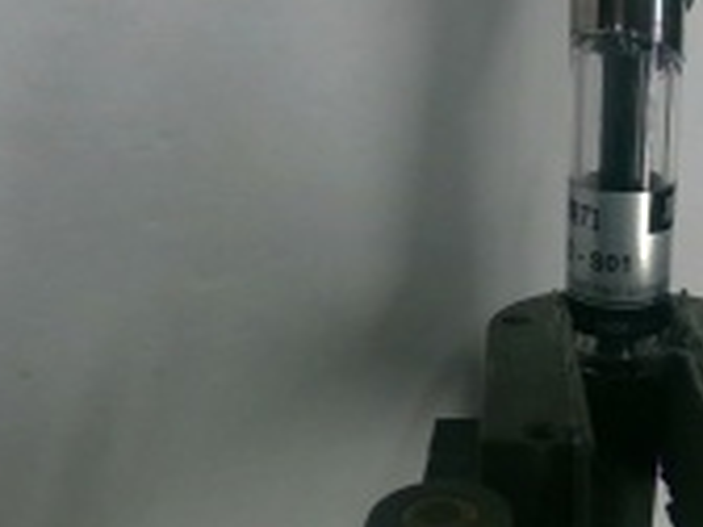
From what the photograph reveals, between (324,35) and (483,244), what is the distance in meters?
0.032

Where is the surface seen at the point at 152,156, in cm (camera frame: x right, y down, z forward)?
(-1.9, -1.1, 9.9)

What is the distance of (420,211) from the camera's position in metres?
0.111

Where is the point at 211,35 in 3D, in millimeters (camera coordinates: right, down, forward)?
(-13, -23, 98)

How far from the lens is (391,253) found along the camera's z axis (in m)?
0.111

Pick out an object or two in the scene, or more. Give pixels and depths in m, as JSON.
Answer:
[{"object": "black pen", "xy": [629, 73], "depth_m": 0.078}]

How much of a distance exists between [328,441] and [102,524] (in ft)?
0.088

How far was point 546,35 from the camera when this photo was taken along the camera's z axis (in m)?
0.111

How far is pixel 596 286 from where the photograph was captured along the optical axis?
3.35 inches

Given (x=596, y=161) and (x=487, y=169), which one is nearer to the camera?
(x=596, y=161)

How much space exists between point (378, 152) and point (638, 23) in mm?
38

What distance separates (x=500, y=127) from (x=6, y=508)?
6.9cm

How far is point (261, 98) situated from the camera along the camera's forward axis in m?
0.102

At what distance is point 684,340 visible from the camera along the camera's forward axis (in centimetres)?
8.7

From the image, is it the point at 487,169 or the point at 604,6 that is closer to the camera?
the point at 604,6

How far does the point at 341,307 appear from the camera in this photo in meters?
0.111

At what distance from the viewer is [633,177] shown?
8.0cm
